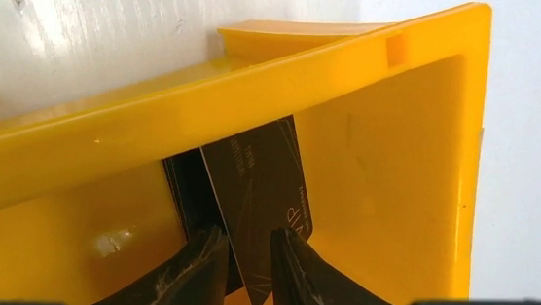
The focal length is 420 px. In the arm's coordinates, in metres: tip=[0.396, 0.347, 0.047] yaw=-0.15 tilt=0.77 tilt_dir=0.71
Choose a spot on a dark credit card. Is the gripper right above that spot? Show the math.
Dark credit card: at (251, 161)
Spot straight below the gripper: (235, 222)
Error right in the picture ≈ 0.009 m
Error up in the picture ≈ 0.022 m
Picture right, in the arm's axes = (cos(yaw), sin(yaw)) = (cos(-0.15), sin(-0.15)) = (0.989, -0.149)
Picture up, in the arm's axes = (-sin(yaw), cos(yaw)) = (0.149, 0.989)
Move = error right × picture right + error up × picture up = 0.009 × (0.989, -0.149) + 0.022 × (0.149, 0.989) = (0.012, 0.020) m
Target = tip + move = (0.396, 0.347) + (0.012, 0.020) = (0.408, 0.367) m
Length of the move = √(0.012² + 0.020²) = 0.023 m
Lined up (within 0.02 m)? 0.023 ≥ 0.02, so no
